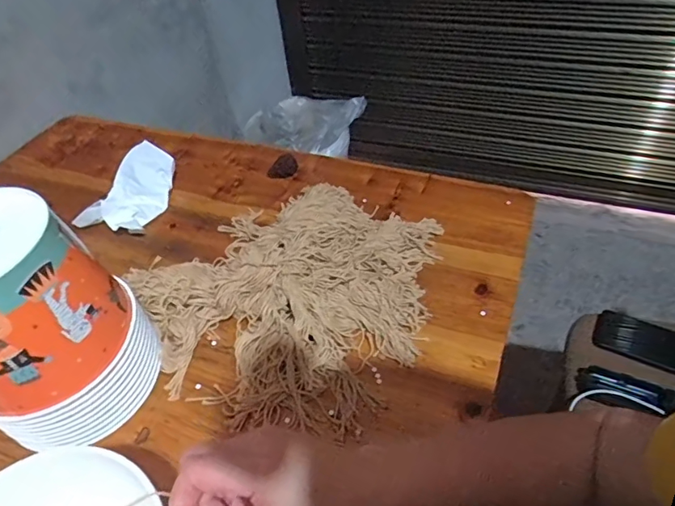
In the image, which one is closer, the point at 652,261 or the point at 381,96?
the point at 652,261

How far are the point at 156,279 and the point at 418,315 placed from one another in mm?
313

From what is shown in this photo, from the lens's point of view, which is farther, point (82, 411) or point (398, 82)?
point (398, 82)

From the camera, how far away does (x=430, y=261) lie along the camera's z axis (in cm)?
58.8

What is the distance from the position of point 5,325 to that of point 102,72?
2.645 ft

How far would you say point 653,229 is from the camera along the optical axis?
151.8cm

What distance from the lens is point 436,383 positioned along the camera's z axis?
48.0 centimetres

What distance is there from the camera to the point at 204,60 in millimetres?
1253

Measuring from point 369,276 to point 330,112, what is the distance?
100.6 centimetres

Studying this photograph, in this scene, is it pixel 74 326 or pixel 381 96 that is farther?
pixel 381 96

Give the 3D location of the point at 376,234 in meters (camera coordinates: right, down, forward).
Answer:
(0.048, -0.024, 0.601)

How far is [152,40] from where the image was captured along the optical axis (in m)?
1.07

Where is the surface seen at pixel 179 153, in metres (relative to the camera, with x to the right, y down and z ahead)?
(-0.260, -0.162, 0.790)

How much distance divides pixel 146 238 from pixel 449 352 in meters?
0.43

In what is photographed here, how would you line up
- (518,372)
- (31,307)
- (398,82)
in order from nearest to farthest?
(31,307), (518,372), (398,82)

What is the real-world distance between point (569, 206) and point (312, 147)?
2.886ft

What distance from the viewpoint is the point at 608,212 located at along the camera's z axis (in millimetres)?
1576

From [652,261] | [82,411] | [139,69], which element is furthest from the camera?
[652,261]

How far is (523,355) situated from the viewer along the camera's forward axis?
1.23 m

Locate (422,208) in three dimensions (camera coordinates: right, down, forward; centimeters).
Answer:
(11.6, -6.0, 66.2)

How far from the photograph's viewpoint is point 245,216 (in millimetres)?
671

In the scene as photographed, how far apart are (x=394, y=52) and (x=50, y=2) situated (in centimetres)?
99.5

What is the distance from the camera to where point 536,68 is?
392 millimetres
